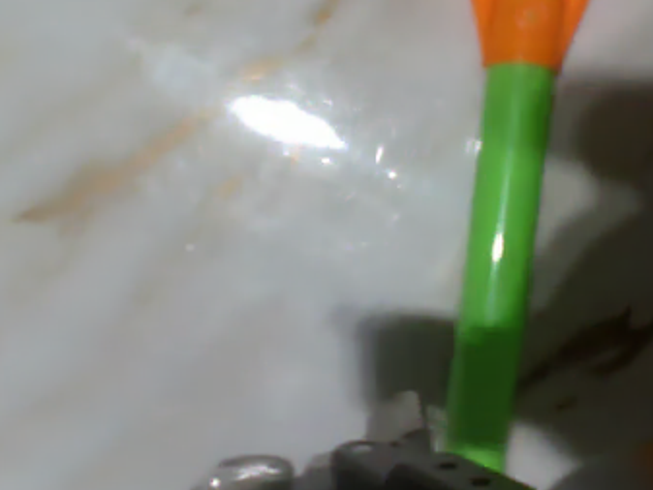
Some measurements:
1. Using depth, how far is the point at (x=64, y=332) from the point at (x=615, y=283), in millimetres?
They're about 176mm apart.
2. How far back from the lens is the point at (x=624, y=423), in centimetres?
Close to 27.8cm.
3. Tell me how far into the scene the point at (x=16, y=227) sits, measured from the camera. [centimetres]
Roughly 28.6cm from the viewpoint.
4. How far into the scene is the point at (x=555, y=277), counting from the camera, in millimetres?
It's about 273mm away.
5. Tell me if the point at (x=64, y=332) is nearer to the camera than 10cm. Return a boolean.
false
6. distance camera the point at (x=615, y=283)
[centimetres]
Looks like 27.2cm.
